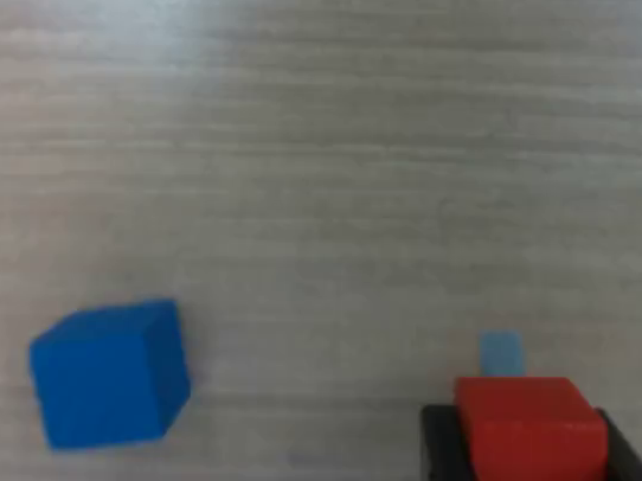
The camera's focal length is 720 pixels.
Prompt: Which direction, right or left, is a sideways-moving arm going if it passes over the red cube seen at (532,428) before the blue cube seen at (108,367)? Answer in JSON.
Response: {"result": "left"}

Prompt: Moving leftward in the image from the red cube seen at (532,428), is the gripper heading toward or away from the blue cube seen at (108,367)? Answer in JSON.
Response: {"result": "toward"}

